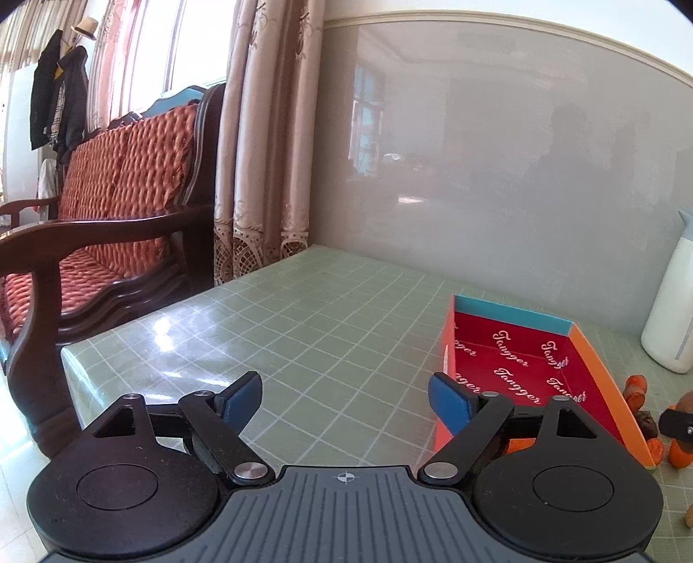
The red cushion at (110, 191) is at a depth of 89.0 cm.
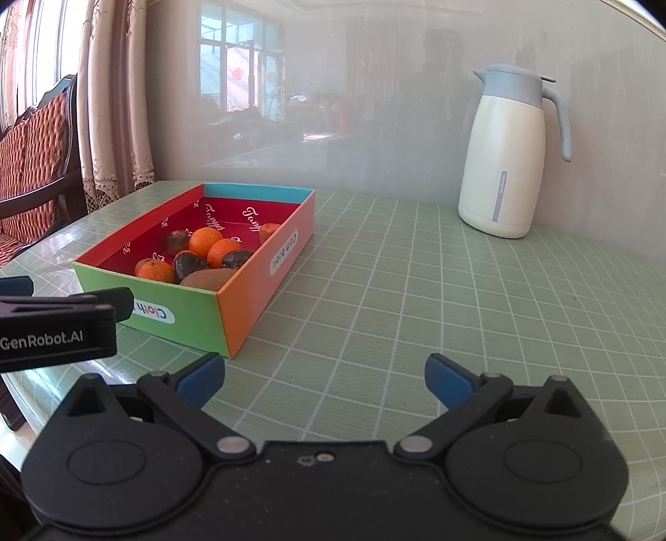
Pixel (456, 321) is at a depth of 25.6 cm.
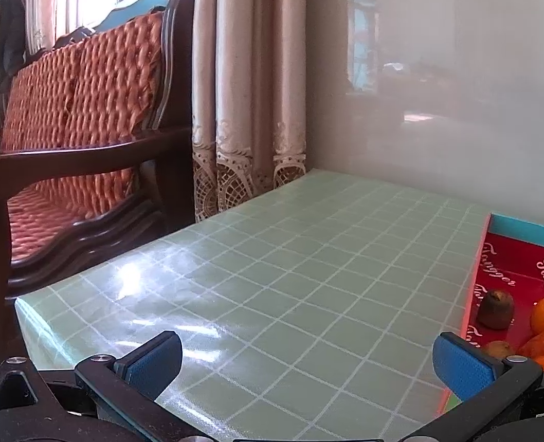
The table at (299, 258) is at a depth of 37.7 cm.
